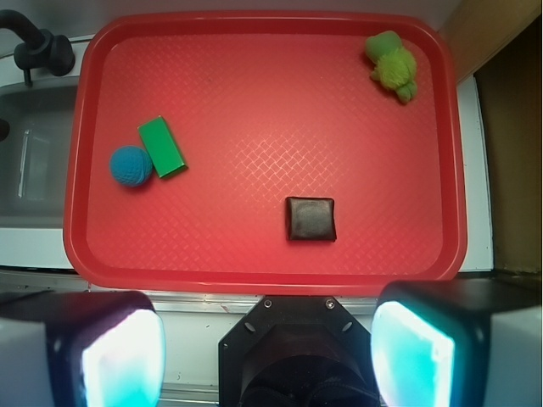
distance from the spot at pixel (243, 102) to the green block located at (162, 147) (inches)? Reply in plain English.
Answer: I get 4.1 inches.
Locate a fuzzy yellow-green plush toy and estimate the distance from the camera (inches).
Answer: (393, 64), 11.6 inches
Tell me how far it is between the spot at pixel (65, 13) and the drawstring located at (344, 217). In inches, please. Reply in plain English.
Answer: I can't see the drawstring here.
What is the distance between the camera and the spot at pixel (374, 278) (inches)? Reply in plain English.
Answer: About 11.2 inches from the camera.
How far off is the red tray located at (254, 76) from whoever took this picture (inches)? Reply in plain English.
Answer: Its depth is about 12.5 inches.
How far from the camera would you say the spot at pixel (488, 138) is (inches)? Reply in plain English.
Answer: Close to 12.2 inches.
